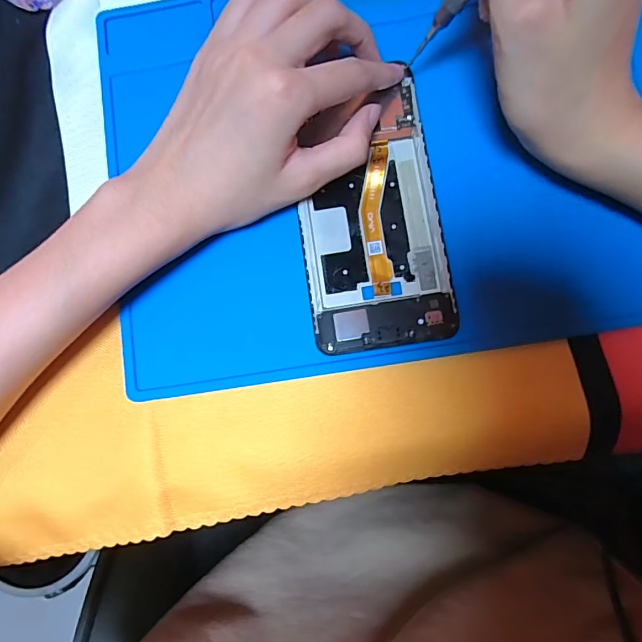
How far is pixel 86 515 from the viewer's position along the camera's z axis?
0.232 m

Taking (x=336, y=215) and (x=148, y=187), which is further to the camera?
(x=336, y=215)

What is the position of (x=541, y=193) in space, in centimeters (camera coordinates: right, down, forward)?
(11.4, -6.6, 23.0)

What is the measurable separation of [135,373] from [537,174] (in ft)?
0.768

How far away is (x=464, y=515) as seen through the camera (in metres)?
0.378

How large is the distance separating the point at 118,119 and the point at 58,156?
0.134 ft

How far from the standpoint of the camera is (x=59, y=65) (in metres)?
0.260

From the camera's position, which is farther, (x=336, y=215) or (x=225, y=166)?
(x=336, y=215)

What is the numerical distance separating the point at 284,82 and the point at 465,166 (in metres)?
0.108

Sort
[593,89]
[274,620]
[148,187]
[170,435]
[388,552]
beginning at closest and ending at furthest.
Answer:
[593,89] < [148,187] < [170,435] < [274,620] < [388,552]

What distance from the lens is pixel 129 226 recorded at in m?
0.204

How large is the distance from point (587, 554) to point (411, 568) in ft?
0.414

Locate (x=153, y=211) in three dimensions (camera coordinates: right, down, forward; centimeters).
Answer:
(-7.7, -5.1, 20.6)

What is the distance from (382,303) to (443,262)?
0.123ft

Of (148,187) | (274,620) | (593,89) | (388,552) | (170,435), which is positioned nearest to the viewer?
(593,89)

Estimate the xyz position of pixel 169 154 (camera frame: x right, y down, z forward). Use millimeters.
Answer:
(-70, -77, 206)

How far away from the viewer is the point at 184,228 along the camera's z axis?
211mm

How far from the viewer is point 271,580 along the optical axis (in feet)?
1.091

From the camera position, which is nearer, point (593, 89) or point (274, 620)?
point (593, 89)

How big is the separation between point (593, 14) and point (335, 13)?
0.103 meters

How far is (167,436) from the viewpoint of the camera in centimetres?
23.0

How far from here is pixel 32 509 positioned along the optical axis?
23.1 cm

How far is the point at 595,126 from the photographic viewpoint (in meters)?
0.187
